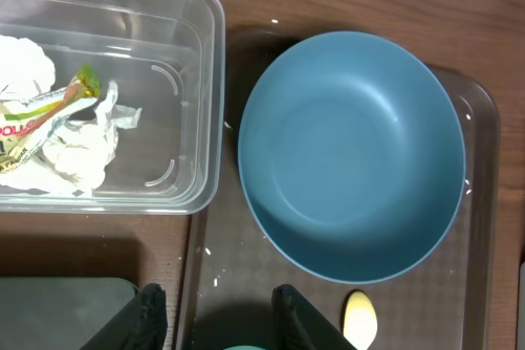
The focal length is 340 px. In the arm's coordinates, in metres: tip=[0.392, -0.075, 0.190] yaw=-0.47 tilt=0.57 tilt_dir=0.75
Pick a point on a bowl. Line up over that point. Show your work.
Bowl: pixel (353, 169)
Going straight down, the gripper lands at: (165, 239)
Offset right in the picture ≈ 0.174 m
Offset up in the picture ≈ 0.065 m
Picture right, in the arm's axes = (cos(yaw), sin(yaw)) = (cos(-0.47), sin(-0.47)) = (0.892, -0.453)
Picture up, in the arm's axes = (-sin(yaw), cos(yaw)) = (0.453, 0.892)
Move = offset right · picture right + offset up · picture up = 0.174 · (0.892, -0.453) + 0.065 · (0.453, 0.892) = (0.185, -0.021) m
New position = tip + move = (0.392, -0.075) + (0.185, -0.021) = (0.577, -0.096) m
Distance to move = √(0.185² + (-0.021)²) = 0.186 m
Lined up to begin with (within 0.02 m)? 0.186 ≥ 0.02, so no
